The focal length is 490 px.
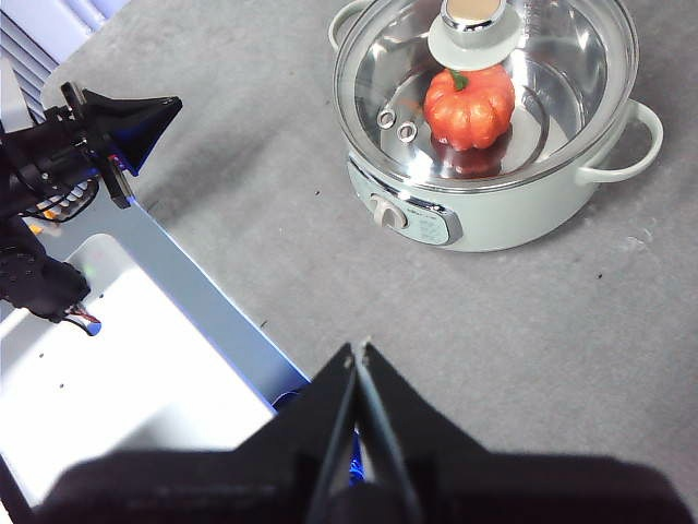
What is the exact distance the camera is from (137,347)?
53.7cm

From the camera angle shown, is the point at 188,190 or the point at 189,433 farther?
the point at 188,190

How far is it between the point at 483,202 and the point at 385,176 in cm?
7.9

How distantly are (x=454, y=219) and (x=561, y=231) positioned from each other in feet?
0.468

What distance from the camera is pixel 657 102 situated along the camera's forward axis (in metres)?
0.501

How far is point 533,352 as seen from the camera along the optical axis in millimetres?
442

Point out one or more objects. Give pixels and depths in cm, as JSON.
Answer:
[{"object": "lid", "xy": [490, 94], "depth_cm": 42.2}, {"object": "white base plate", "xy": [120, 360], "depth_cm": 53.6}, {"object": "orange pumpkin", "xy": [470, 105], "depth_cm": 42.5}, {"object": "pot", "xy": [512, 207], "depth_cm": 38.2}]

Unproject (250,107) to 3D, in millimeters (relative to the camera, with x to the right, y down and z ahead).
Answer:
(-136, -194, 626)

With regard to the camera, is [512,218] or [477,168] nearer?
[512,218]

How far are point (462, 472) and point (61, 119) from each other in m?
0.501

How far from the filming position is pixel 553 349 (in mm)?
438

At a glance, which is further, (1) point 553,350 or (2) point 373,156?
(1) point 553,350

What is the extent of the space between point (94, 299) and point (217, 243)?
16.0cm

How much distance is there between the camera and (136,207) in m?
0.611

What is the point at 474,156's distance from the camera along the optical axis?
47.4 cm

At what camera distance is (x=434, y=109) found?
17.51 inches

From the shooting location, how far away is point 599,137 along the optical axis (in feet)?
1.172

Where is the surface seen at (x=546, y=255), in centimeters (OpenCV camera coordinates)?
(18.1, -0.4, 47.1)
